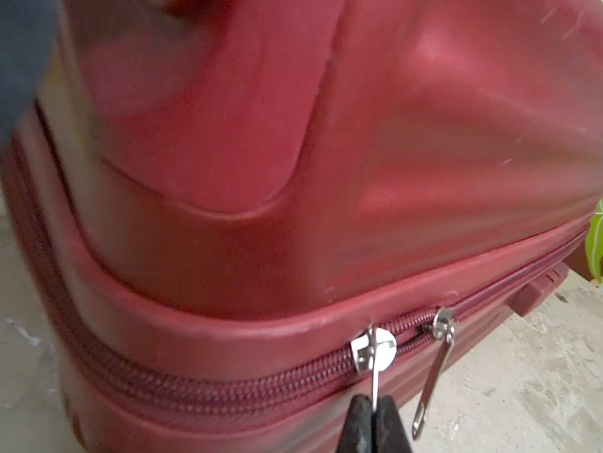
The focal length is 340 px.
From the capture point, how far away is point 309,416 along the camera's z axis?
10.4cm

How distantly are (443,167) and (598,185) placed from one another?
0.243m

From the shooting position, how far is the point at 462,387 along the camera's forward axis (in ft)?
0.865

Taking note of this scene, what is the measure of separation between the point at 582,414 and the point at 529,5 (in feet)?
1.166

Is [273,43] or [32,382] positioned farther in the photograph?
[32,382]

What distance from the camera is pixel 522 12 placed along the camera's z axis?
0.221 feet

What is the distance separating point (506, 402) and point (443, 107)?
29.2cm

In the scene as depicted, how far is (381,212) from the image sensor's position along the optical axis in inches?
2.94

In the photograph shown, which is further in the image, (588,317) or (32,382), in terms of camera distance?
(588,317)

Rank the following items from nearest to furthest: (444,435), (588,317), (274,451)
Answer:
(274,451), (444,435), (588,317)

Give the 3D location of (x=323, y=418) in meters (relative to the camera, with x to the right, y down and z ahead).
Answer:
(0.008, 0.058, 0.112)

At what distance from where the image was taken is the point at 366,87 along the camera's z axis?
0.057m

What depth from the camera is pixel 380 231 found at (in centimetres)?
7.8

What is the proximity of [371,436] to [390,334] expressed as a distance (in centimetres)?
3.0

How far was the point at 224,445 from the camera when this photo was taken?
9.6 cm

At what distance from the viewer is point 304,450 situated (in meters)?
0.125

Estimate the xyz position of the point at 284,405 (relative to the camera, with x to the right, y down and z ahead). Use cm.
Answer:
(-0.4, 4.5, 9.6)

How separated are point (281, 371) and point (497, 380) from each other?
0.275m

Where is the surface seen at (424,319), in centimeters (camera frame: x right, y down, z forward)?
(4.3, 3.0, 11.3)

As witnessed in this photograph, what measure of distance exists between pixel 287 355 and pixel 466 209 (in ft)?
0.209

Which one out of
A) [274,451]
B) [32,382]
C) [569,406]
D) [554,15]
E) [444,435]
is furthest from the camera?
[569,406]

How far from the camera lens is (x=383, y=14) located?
5.2 cm

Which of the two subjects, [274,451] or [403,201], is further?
[274,451]
